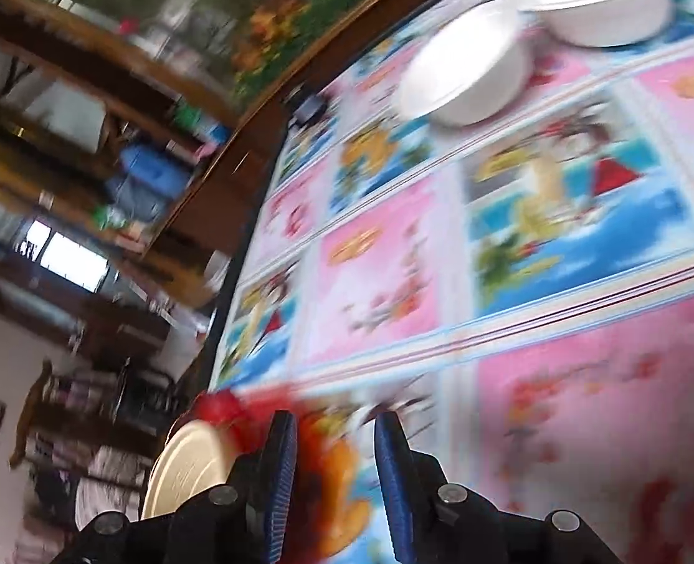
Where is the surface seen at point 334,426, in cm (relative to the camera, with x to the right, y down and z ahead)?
(-0.7, 8.8, 22.2)

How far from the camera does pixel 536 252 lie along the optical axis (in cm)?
17.7

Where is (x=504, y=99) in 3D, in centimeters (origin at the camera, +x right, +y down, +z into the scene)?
(10.8, -12.7, 22.7)

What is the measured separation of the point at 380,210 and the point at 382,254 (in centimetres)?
4.6

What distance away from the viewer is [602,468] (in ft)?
0.348

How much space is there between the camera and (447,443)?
162mm

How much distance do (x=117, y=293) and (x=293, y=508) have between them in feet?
13.698

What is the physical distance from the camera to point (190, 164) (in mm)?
1599

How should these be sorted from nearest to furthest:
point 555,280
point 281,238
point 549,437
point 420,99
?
point 549,437, point 555,280, point 420,99, point 281,238

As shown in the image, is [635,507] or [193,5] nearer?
[635,507]

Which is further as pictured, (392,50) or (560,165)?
(392,50)

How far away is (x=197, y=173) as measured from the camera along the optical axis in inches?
58.51

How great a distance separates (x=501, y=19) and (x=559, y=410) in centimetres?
27.0

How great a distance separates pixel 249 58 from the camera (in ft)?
4.014

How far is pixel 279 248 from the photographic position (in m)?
0.412

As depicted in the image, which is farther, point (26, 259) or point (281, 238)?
point (26, 259)

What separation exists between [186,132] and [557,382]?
1675mm

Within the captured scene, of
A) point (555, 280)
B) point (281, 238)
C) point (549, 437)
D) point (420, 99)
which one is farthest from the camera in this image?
point (281, 238)

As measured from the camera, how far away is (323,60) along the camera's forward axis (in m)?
1.164

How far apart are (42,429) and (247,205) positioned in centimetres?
117.5

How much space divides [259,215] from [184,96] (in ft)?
3.639

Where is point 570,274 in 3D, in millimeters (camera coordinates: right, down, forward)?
(104, -6, 157)

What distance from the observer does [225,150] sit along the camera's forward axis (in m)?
1.407
